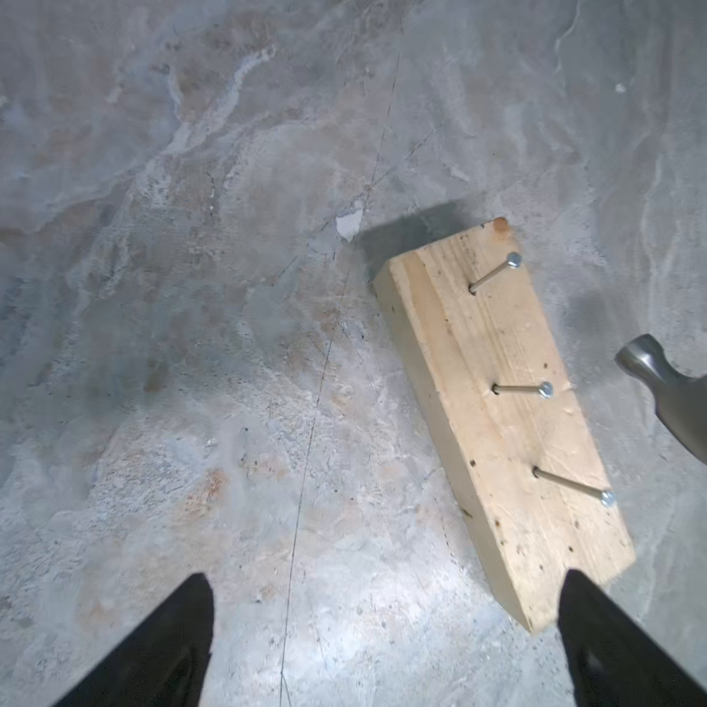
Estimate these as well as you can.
Q1. Looking at this photo, what's the depth of the block @ x=472, y=342?
A1. 21.2 cm

Q2. tcp to the nail @ x=512, y=258 along the approach axis, how far
A2. 14.0 cm

Q3. From the wrist cam's point of view, where is the block @ x=472, y=342 relative to the gripper's aim, horizontally and vertically?
A3. right: 4.7 cm; up: 0.0 cm

Q4. aligned with the nail @ x=512, y=258 within 3.1 cm?
A4. no

